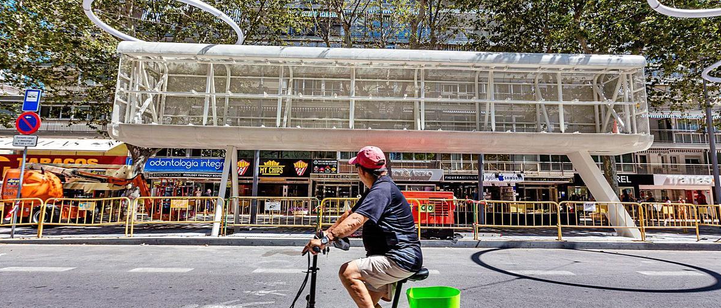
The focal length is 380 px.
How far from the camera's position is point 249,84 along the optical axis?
1142 centimetres

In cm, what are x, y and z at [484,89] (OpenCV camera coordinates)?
(383, -199, 1144)

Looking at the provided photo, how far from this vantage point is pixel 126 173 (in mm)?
15505

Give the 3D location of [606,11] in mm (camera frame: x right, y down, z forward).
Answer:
(9188, -5323, 13721)

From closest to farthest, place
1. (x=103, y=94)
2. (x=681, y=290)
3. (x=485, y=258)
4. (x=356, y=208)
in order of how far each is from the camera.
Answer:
(x=356, y=208), (x=681, y=290), (x=485, y=258), (x=103, y=94)

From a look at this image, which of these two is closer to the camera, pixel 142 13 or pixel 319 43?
pixel 142 13

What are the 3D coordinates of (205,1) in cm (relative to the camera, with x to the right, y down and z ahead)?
(-649, -641, 1586)

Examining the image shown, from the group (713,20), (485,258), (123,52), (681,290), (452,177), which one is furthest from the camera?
(452,177)

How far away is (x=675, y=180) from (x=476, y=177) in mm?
14854

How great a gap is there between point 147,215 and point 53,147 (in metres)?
15.1

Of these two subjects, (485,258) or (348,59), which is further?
(348,59)

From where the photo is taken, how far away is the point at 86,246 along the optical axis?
883 cm

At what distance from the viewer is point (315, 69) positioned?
36.5 feet

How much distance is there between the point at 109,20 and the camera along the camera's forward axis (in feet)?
48.4

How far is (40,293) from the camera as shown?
4494 mm

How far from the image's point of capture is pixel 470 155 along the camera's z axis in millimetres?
28325

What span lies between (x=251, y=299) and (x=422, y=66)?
26.3 feet

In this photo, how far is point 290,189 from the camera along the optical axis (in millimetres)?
28495

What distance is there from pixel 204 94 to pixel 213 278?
6632mm

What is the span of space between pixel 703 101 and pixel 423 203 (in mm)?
15203

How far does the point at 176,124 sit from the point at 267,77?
3.03 m

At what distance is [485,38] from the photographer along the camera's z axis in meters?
17.0

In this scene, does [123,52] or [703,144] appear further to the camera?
[703,144]
